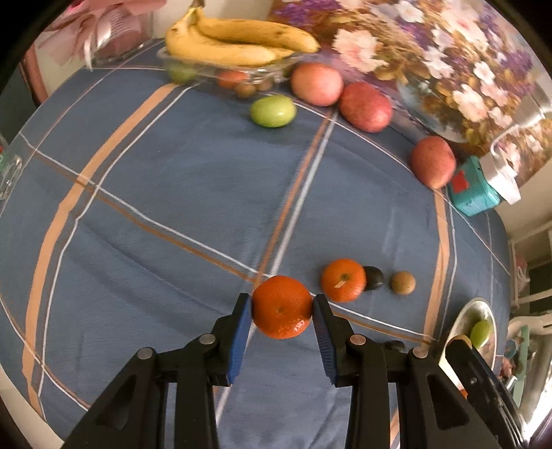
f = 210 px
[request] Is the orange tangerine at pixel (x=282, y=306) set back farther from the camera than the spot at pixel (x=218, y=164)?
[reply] No.
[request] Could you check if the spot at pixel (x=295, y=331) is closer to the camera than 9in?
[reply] Yes.
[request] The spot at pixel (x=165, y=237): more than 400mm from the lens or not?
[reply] No.
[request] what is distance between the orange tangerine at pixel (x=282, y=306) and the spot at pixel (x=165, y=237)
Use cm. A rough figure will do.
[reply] 11cm.
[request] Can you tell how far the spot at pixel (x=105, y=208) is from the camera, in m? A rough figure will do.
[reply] 0.15m.
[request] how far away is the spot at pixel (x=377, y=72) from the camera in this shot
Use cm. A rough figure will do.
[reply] 22cm.
